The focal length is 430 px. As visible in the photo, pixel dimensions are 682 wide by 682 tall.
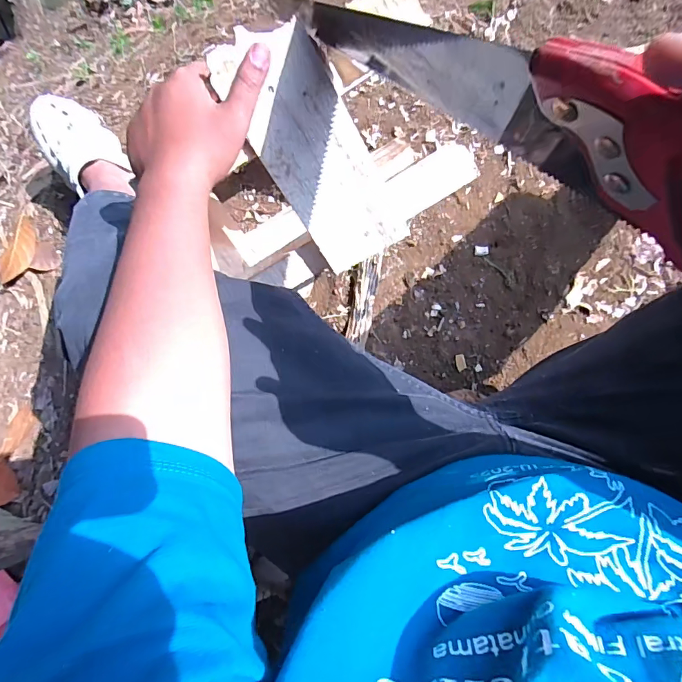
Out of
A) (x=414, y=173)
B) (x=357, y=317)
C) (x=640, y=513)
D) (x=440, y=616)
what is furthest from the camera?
(x=357, y=317)

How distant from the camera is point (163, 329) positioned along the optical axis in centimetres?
26.5

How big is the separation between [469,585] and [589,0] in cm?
92.0

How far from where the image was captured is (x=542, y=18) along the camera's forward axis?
0.73 m

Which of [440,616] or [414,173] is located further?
[414,173]

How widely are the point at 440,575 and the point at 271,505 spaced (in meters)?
0.17

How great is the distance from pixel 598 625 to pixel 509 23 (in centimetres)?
88.2

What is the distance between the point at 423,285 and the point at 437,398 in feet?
0.91

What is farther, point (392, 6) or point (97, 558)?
point (392, 6)

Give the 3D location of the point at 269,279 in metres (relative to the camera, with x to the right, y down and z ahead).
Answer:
(-0.078, -0.068, 0.475)

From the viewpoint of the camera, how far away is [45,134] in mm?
701

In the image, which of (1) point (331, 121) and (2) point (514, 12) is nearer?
(1) point (331, 121)

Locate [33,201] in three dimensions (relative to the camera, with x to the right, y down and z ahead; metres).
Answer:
(-0.600, -0.272, 0.844)

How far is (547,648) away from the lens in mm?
169

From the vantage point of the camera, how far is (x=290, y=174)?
405mm

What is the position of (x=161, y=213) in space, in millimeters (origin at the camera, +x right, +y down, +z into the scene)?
(-130, -93, 314)

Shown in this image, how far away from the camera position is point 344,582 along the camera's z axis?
0.702 ft

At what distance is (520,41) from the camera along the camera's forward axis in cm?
72.9

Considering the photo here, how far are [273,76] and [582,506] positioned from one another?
1.289ft

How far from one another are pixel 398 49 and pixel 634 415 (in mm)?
738

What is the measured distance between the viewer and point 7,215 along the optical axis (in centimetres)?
87.5

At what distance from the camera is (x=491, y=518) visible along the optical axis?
0.25 m

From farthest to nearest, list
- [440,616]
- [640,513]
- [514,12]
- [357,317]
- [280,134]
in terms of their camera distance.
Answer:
1. [514,12]
2. [357,317]
3. [280,134]
4. [640,513]
5. [440,616]
